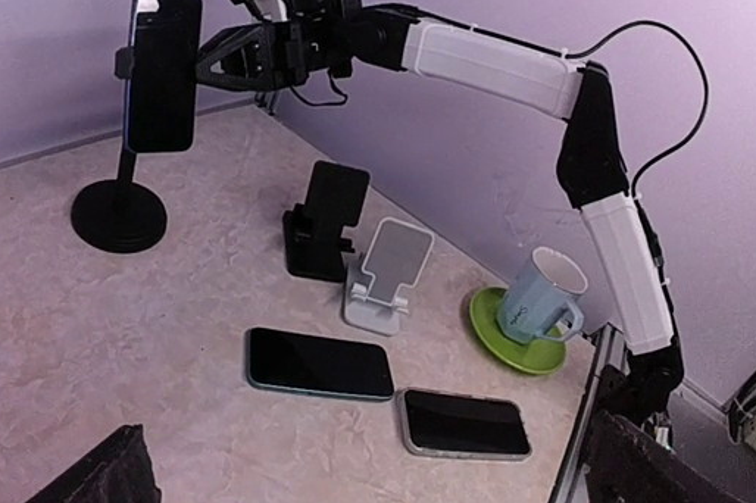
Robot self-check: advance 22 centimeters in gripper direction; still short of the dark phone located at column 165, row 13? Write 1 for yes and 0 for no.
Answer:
1
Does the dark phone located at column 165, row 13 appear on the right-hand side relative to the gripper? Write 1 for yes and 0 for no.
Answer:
0
